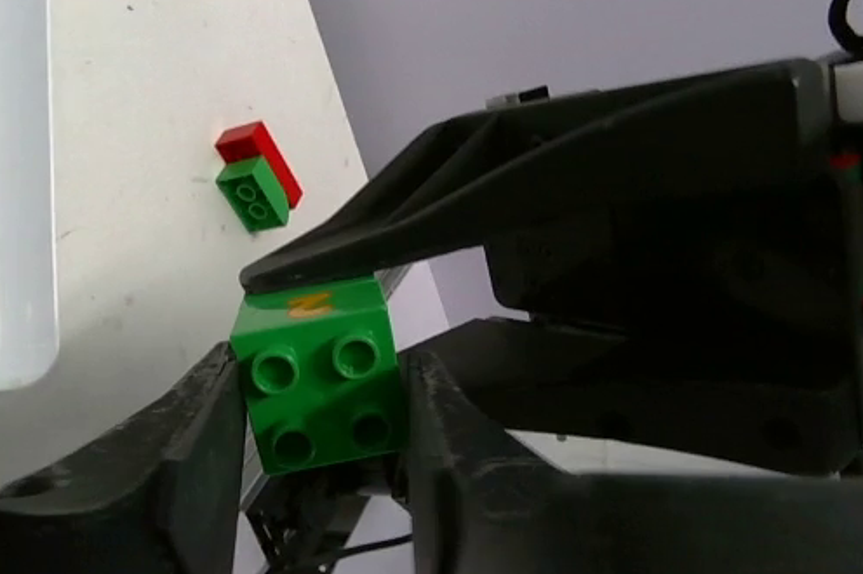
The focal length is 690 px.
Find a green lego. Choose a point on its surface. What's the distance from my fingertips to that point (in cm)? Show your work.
Where the fingertips would meet: pixel (329, 363), depth: about 14.9 cm
Green lego: pixel (315, 348), depth: about 13.5 cm
Ahead = object depth - fingertip depth = 13.5 - 14.9 = -1.4 cm
Right of the fingertips: about -0.2 cm
Down from the fingertips: about -0.4 cm
Distance = sqrt(ahead^2 + right^2 + down^2) = sqrt((-1.4)^2 + (-0.2)^2 + (-0.4)^2) = 1.5 cm
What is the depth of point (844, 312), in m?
0.125
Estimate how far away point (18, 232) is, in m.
0.303
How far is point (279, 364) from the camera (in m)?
0.135
